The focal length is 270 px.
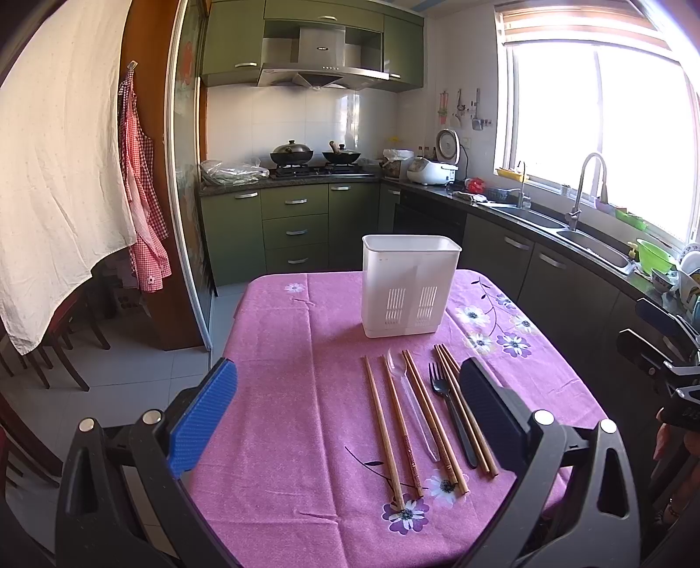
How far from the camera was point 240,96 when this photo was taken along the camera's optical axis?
1646 millimetres

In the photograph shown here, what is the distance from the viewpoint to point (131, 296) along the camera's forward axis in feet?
5.025

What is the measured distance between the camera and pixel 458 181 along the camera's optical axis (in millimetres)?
1719

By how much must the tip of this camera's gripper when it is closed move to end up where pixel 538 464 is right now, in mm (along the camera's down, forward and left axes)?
(13, -85, -51)

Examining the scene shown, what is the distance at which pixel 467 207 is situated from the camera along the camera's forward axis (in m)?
1.161

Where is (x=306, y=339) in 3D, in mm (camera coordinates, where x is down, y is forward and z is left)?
(87, 434, 68)

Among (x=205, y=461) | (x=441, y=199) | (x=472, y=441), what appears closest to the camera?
(x=205, y=461)

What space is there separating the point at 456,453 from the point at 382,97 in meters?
2.692

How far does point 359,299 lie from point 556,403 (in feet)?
1.379

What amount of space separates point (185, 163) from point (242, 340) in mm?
1341

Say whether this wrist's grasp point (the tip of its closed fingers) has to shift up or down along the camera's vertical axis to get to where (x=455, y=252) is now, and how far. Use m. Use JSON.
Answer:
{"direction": "up", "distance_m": 0.084}

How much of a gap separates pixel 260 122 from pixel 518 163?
6.499ft

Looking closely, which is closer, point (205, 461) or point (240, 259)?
point (205, 461)

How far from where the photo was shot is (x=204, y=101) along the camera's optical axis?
152.2 centimetres

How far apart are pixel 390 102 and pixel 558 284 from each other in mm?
2235

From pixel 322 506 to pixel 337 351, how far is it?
0.243m

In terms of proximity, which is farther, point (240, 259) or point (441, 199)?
point (240, 259)

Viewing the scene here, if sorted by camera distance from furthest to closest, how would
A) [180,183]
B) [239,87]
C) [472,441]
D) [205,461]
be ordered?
[239,87] → [180,183] → [472,441] → [205,461]

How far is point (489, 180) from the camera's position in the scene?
1555mm

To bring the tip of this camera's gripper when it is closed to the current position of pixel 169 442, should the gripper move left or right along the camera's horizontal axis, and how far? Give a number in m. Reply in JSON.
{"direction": "left", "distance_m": 0.055}

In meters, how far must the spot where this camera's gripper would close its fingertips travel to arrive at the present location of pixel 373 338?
0.317

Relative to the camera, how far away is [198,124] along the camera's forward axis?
1412 mm

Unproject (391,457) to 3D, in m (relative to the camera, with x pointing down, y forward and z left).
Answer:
(0.191, 0.253, -0.049)

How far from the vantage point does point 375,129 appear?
7.225ft

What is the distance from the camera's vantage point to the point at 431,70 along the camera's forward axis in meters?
1.655

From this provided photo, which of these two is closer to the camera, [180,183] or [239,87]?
[180,183]

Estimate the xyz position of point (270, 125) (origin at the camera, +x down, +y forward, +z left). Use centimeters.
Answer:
(-132.2, 185.7, 63.3)
